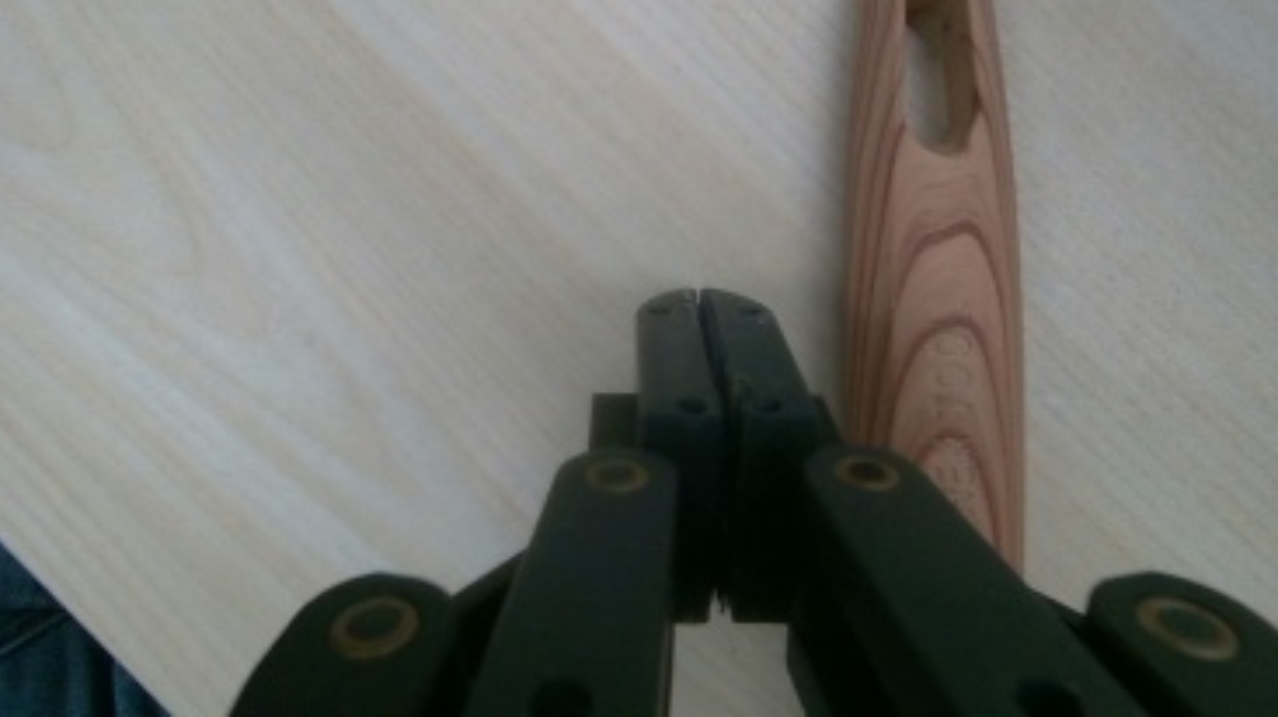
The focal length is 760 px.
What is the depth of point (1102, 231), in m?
0.113
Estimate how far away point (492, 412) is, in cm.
12.6
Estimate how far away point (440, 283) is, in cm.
12.4
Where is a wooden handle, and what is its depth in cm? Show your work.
Location: (934, 384)
Opposite edges: (851, 252), (1015, 252)
Span in pixels = 1015 − 851 = 164 px
True span ≈ 2.2 cm
Depth = focal length × true span / span in pixels = 760 × 2.2 / 164 = 10.2 cm
